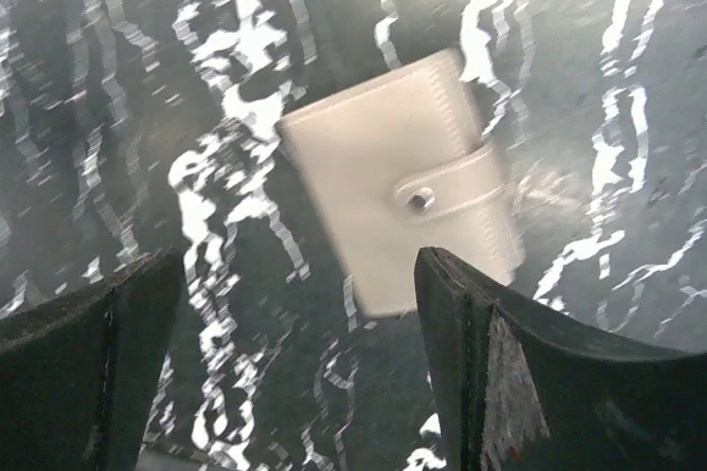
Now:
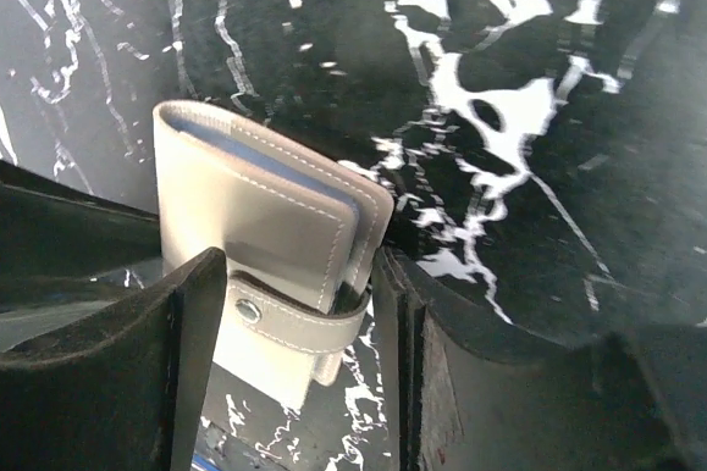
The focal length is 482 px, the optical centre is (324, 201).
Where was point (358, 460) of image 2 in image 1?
[219, 401]
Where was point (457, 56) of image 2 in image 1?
[237, 86]
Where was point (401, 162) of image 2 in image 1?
[218, 147]
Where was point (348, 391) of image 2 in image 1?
[205, 331]
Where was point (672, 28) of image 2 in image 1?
[316, 67]
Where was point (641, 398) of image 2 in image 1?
on the gripper
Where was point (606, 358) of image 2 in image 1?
on the gripper
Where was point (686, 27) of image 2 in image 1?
[320, 66]
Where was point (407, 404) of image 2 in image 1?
on the gripper
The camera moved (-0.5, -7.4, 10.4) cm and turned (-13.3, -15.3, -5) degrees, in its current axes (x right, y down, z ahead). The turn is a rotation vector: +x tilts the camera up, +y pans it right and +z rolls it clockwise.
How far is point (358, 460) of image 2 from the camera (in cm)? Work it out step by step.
In image 1: (219, 401)
Lens distortion: small
With the camera's turn undone = (219, 401) rotated by (13.3, 15.3, 5) degrees = (341, 272)
Parallax in y = 272 - 460 = -188 px
Pixels from centre = 272 - 201 = 71 px
Depth = (focal length * move down - pixels from centre * move ahead) / parallax = (482 * (-7.4) - 71 * 10.4) / (-188) = (-3566.8 - 738.4) / (-188) = -4305.2 / (-188) = 22.9 cm
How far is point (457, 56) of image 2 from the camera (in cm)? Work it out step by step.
In image 1: (237, 86)
Lens distortion: small
With the camera's turn undone = (237, 86) rotated by (13.3, 15.3, 5) degrees = (382, -42)
Parallax in y = -42 - 56 = -98 px
Pixels from centre = -42 - 201 = -243 px
Depth = (focal length * move down - pixels from centre * move ahead) / parallax = (482 * (-7.4) - (-243) * 10.4) / (-98) = (-3566.8 - (-2527.2)) / (-98) = -1039.6 / (-98) = 10.6 cm
